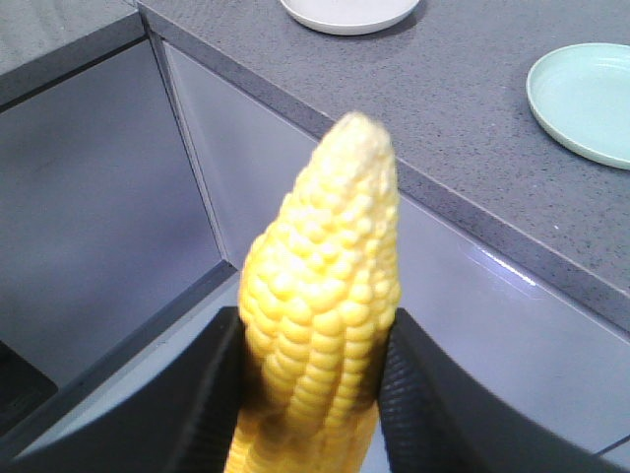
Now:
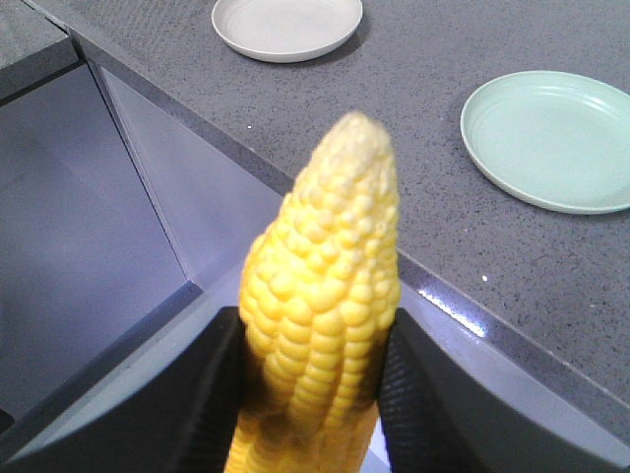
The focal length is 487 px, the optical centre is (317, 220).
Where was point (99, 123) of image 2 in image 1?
[158, 97]
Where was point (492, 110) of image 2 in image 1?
[553, 79]
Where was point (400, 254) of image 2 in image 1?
[473, 207]
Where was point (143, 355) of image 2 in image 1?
[177, 332]
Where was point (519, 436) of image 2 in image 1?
on the gripper
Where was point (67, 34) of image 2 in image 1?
[136, 9]
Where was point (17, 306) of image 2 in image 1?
[71, 274]
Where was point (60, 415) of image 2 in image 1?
[98, 387]
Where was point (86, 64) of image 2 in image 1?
[148, 39]
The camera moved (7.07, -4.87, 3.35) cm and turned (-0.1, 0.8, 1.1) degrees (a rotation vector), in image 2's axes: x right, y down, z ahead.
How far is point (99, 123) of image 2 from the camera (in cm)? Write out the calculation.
In image 1: (158, 97)
Lens distortion: small
With the camera's turn undone = (158, 97) rotated by (0.1, -0.8, -1.1) degrees = (148, 99)
Disparity in x = 148 - 99 = 49 px
Pixels from centre = 148 - 317 = -169 px
Depth = (focal length * move right - pixels from centre * move ahead) / disparity = (487 * 7.07 - (-169) * 3.35) / 49 = (3443.09 - (-566.15)) / 49 = 4009.24 / 49 = 81.8 cm
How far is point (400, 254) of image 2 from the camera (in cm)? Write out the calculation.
In image 1: (473, 207)
Lens distortion: small
With the camera's turn undone = (473, 207) rotated by (0.1, -0.8, -1.1) degrees = (465, 203)
Disparity in x = 465 - 400 = 65 px
Pixels from centre = 465 - 317 = 148 px
Depth = (focal length * move right - pixels from centre * move ahead) / disparity = (487 * 7.07 - 148 * 3.35) / 65 = (3443.09 - 495.8) / 65 = 2947.29 / 65 = 45.3 cm
